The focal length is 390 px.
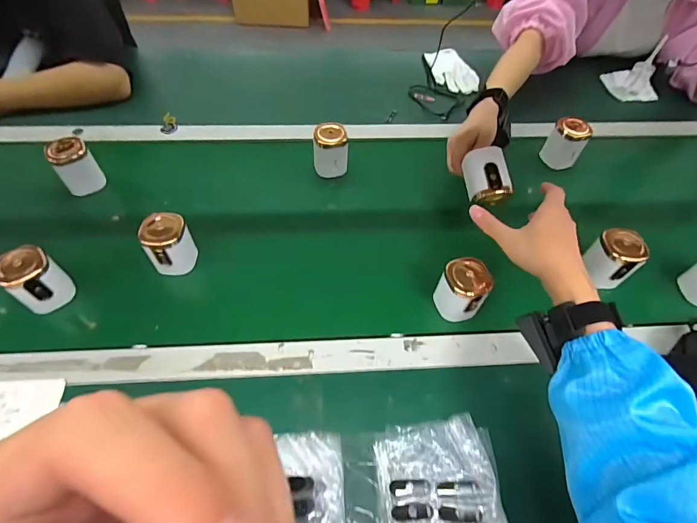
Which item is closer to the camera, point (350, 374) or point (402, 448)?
point (402, 448)

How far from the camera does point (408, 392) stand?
47.3 cm

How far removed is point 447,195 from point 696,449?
47.1 cm

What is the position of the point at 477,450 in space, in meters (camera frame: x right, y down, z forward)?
(0.137, 0.201, 0.416)

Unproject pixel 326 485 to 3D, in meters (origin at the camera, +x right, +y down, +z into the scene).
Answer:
(-0.022, 0.222, 0.387)

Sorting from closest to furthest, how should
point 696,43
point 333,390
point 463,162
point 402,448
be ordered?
point 402,448 < point 333,390 < point 463,162 < point 696,43

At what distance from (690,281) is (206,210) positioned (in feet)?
2.54

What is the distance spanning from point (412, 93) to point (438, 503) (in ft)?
2.47

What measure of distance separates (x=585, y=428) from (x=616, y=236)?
12.80 inches

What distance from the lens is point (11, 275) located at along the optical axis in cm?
46.4

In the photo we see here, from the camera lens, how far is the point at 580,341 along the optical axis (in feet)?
1.18

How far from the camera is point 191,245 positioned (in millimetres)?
546

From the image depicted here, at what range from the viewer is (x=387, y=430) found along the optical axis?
0.44 m

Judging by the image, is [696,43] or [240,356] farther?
[696,43]

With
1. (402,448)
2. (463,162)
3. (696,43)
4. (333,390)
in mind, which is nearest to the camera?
(402,448)

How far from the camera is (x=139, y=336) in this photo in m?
0.68

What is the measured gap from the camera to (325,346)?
50.1 centimetres

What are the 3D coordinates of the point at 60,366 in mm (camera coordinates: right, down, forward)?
(-345, 127, 468)

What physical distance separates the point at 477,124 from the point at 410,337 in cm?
33.8

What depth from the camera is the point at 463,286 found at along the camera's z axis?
1.614 feet

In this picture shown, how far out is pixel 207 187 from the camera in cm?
71.6

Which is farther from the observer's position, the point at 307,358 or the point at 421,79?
the point at 421,79

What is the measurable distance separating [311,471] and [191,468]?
0.35 meters
